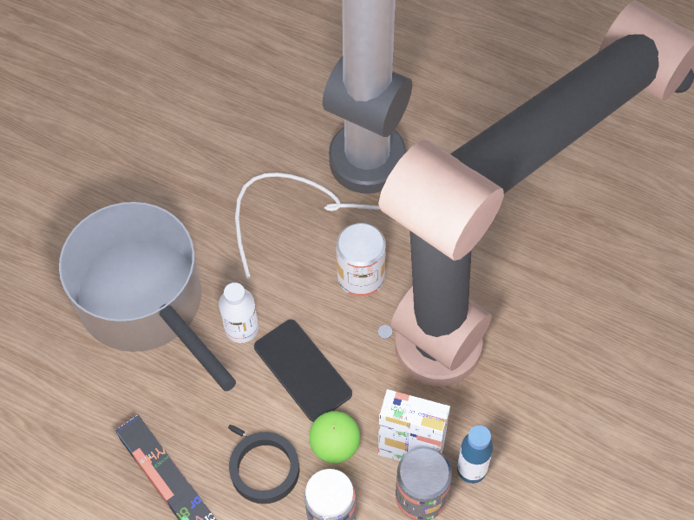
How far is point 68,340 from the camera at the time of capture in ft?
6.257

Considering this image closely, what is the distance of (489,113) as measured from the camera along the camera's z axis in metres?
2.094

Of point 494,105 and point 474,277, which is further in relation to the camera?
point 494,105

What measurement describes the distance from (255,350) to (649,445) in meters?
0.599

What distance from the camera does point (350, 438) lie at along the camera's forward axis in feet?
5.786

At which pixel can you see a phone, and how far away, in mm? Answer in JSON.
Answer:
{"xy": [303, 370], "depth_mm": 1869}

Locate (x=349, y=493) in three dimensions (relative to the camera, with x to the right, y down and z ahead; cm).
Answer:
(0.3, 30.9, 164.8)

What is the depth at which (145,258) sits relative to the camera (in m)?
1.968

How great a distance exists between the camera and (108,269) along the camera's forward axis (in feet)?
6.427

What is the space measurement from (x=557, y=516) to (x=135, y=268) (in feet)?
2.450

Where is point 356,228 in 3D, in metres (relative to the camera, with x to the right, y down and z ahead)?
(0.015, -0.047, 1.866)

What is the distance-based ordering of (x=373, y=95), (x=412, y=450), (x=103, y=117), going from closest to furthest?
(x=412, y=450) → (x=373, y=95) → (x=103, y=117)

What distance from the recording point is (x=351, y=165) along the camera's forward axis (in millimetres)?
2007

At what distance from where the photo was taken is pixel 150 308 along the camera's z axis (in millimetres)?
1926

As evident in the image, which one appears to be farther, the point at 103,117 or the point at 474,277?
the point at 103,117

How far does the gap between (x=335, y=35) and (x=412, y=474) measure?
84.9 centimetres

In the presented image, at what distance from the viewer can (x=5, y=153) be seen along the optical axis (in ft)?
6.790

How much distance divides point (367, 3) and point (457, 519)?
730 millimetres
